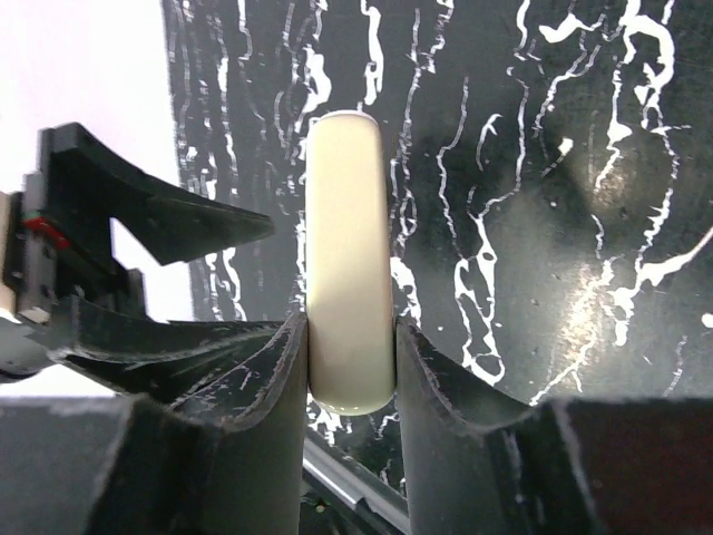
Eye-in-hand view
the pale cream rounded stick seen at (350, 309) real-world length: 0.10 m
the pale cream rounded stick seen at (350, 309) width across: 0.03 m
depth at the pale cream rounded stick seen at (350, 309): 0.14 m
